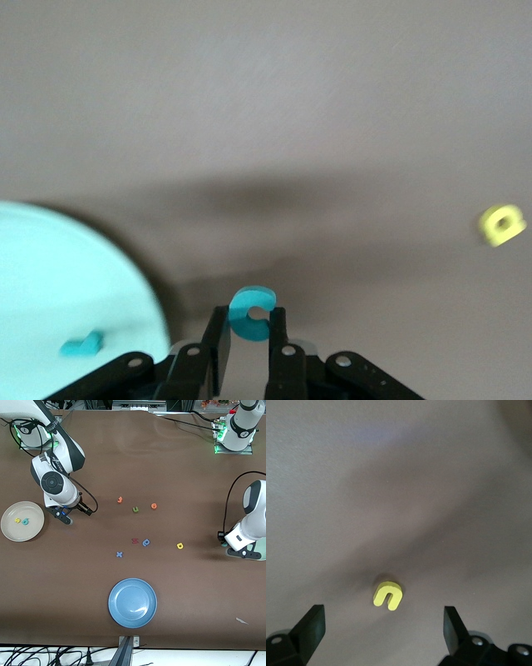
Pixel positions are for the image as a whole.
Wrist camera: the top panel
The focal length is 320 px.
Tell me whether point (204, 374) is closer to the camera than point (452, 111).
yes
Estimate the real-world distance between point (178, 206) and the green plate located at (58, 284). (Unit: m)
0.099
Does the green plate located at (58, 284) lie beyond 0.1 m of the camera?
yes
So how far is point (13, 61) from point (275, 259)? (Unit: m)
0.210
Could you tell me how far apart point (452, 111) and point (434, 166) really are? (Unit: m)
0.039
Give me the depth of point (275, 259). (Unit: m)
0.232
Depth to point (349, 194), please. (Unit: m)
0.227
